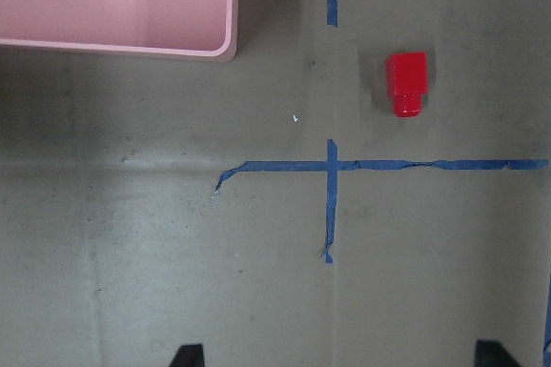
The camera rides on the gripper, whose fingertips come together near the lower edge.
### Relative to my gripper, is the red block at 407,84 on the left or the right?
right

